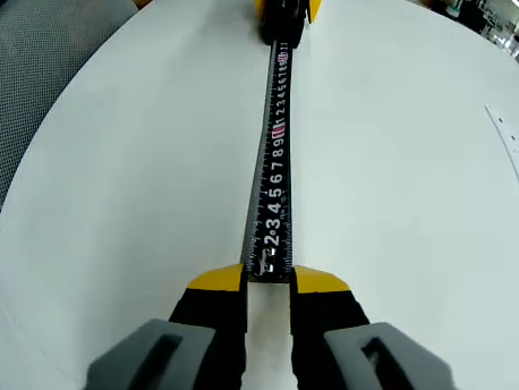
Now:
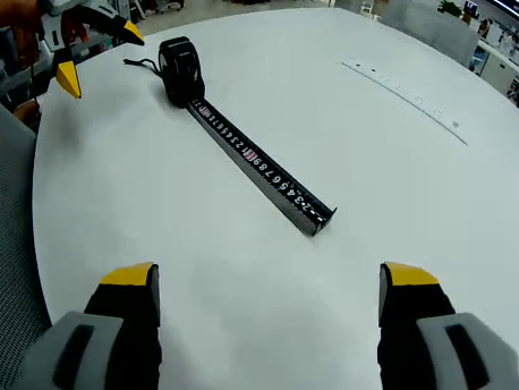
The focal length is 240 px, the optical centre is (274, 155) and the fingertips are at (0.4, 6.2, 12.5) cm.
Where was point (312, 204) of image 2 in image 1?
[279, 243]
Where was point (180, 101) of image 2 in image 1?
[267, 36]
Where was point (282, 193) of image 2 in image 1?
[264, 199]
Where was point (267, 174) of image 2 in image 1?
[274, 165]
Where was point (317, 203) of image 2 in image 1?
[285, 247]
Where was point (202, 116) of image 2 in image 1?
[276, 61]
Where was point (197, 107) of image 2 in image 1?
[281, 50]
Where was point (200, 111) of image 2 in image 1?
[278, 56]
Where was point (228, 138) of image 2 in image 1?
[277, 98]
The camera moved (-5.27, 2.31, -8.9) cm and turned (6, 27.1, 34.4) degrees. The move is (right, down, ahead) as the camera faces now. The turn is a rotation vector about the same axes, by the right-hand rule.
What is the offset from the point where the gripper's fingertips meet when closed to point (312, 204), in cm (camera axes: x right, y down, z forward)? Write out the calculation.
Same point in image 1: (279, 243)
Lens distortion: small
Without the rotation = (279, 243) rotated by (-6, -27.1, -34.4) degrees = (228, 292)
Shift in y = 292 − 204 = 88 px
Pixels from centre = 292 − 155 = 137 px
Depth = (focal length × move down − pixels from centre × move ahead) ÷ shift = (240 × 2.31 − 137 × (-8.9)) ÷ 88 = (554.4 − (-1219.3)) ÷ 88 = 1773.7 ÷ 88 = 20.2 cm
Right of the camera ≈ 3.3 cm
Down from the camera ≈ 4.2 cm
Offset = (right, down, depth) − fingertips = (3.3, 4.2, 20.2) − (0.4, 6.2, 12.5) = (2.9, -2.0, 7.7) cm
Would the fingertips close on that exact spot? no
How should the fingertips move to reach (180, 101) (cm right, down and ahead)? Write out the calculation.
Same point in image 1: (267, 36)
Lens distortion: significant, but it mostly cancels in the depth
Without the rotation = (267, 36) rotated by (-6, -27.1, -34.4) degrees = (78, 109)
Shift in x = 78 − 180 = -102 px
Pixels from centre = 78 − 274 = -196 px
Depth = (focal length × move right − pixels from centre × move ahead) ÷ shift = (240 × (-5.27) − (-196) × (-8.9)) ÷ (-102) = (-1264.8 − 1744.4) ÷ (-102) = -3009.2 ÷ (-102) = 29.5 cm
Right of the camera ≈ -12.3 cm
Down from the camera ≈ -7.2 cm
Offset = (right, down, depth) − fingertips = (-12.3, -7.2, 29.5) − (0.4, 6.2, 12.5) = (-12.7, -13.4, 17.0) cm
Would the fingertips close on that exact spot? no
